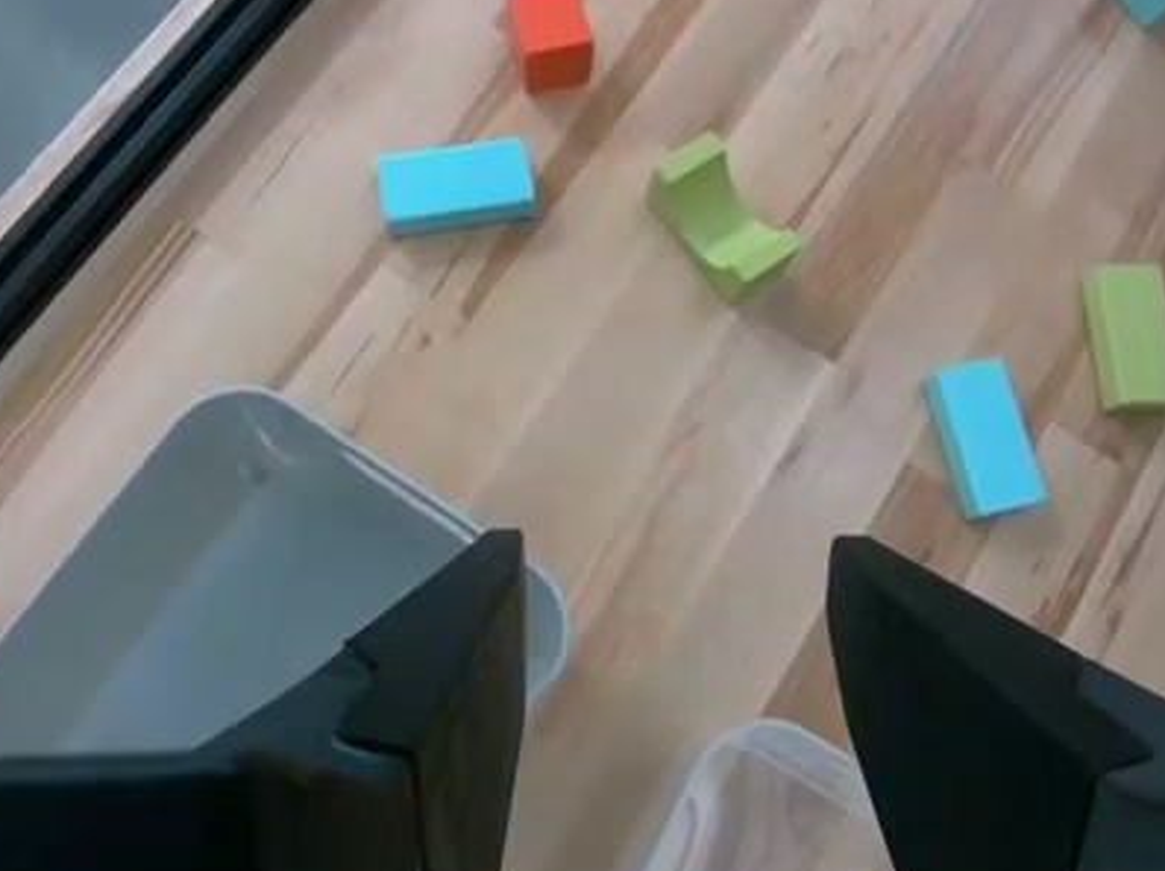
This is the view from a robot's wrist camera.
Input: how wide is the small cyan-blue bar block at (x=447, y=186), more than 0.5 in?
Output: Yes
